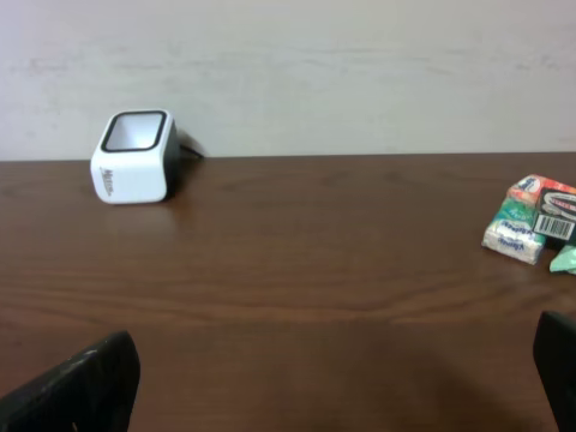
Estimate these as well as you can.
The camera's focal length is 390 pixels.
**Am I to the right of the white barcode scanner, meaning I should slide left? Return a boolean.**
True

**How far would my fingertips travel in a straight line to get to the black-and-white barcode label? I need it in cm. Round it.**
roughly 35 cm

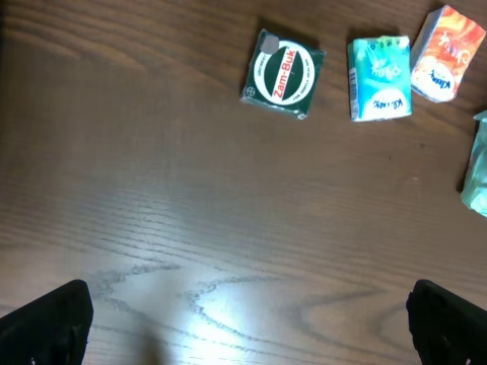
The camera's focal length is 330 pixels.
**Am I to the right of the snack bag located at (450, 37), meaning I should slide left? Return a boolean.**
False

